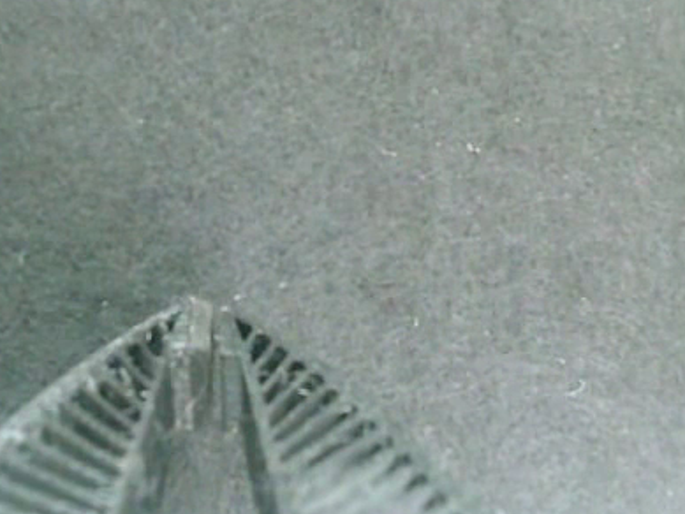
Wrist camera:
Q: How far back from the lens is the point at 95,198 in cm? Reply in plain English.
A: Somewhere near 13.3 cm.
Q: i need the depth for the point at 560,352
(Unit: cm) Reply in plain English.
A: Looks like 14.7 cm.
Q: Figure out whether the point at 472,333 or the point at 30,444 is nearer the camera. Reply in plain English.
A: Pretty sure it's the point at 30,444.
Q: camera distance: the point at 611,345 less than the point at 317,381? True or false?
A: False
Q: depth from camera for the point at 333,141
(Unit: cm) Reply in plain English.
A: It's about 14.0 cm away.
